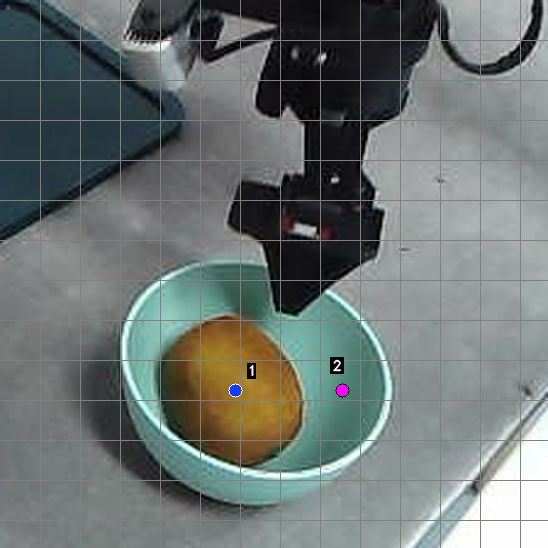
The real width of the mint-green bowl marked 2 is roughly 11.9 centimeters.
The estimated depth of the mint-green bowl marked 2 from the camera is 50.6 centimeters.
